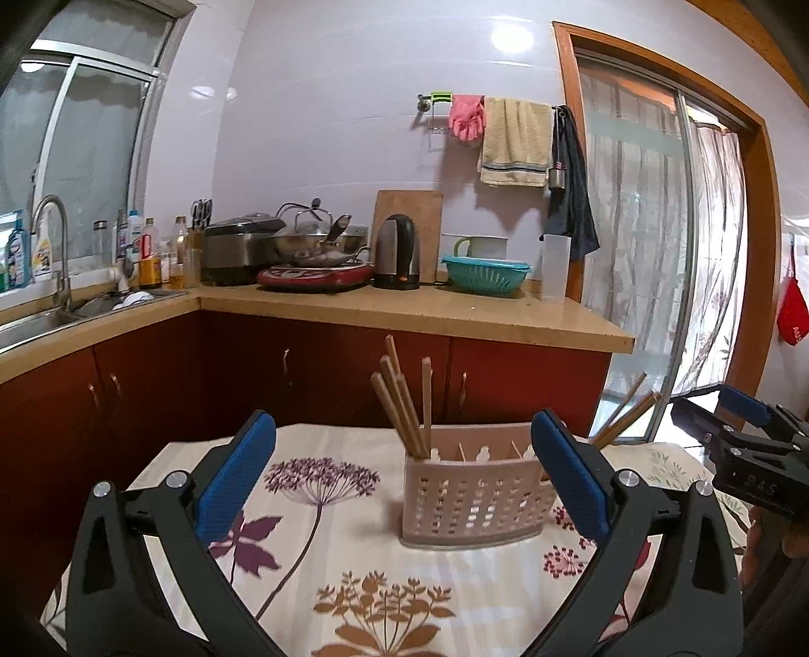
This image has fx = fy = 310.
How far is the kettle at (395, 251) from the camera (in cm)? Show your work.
Real span ≈ 13.6 cm
Edges: (374, 251), (419, 251)
Span in the image = 419 - 374 = 45 px
Distance = focal length · real span / span in the image = 310 · 13.6 / 45 = 93.7 cm
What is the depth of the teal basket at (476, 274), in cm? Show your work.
Real span ≈ 22.6 cm
Edges: (448, 273), (522, 280)
Span in the image = √((522 - 448)² + (280 - 273)²) = 74 px
Distance = focal length · real span / span in the image = 310 · 22.6 / 74 = 94.7 cm
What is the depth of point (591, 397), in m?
0.60
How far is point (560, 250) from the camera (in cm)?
83.0
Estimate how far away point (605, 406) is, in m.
1.30
